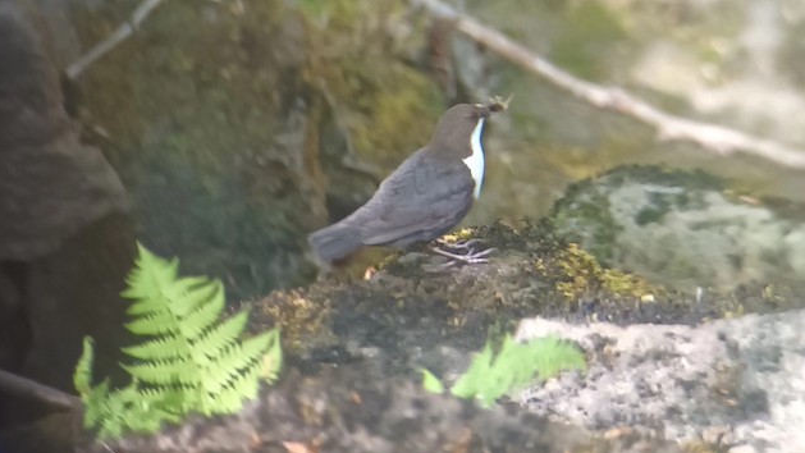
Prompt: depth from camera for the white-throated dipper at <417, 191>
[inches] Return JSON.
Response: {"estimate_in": 26.5}

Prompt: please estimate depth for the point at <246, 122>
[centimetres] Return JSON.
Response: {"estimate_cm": 67.8}

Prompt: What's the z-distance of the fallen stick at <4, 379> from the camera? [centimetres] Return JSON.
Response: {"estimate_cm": 67.9}

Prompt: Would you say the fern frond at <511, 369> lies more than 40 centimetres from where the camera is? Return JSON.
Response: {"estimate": true}

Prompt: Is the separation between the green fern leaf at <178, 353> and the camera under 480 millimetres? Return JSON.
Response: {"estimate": false}

